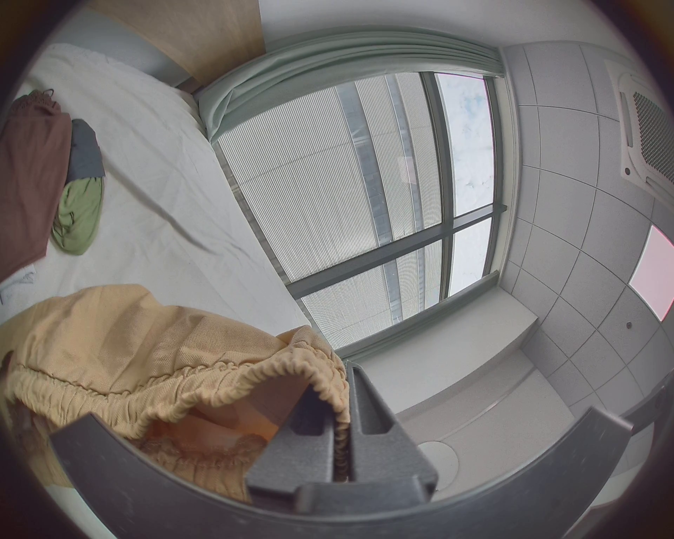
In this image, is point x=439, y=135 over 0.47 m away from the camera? yes
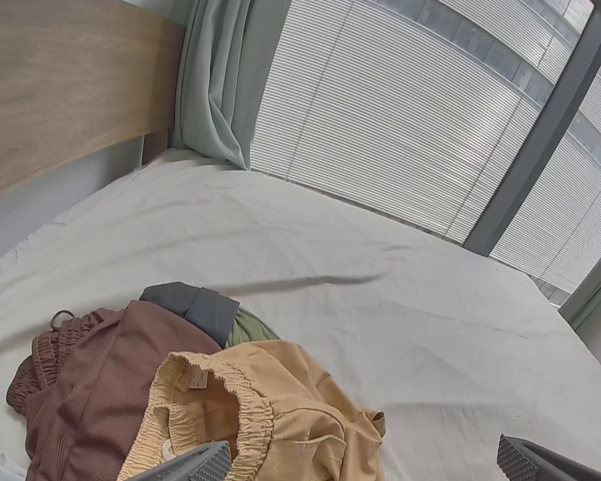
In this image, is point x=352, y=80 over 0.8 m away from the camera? yes
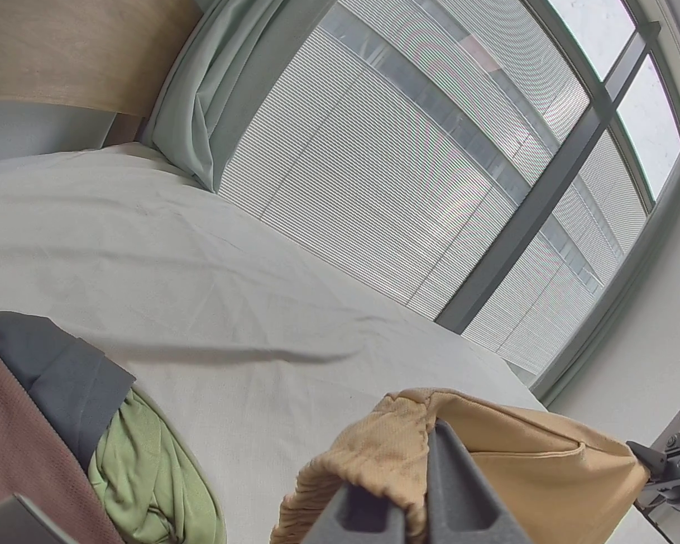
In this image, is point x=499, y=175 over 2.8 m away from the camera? no
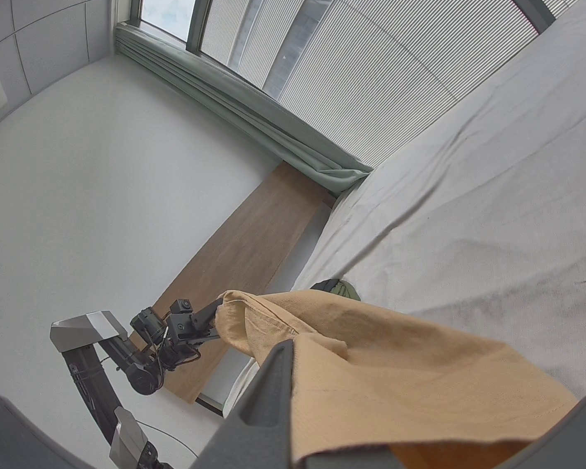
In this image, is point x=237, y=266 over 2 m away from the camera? no
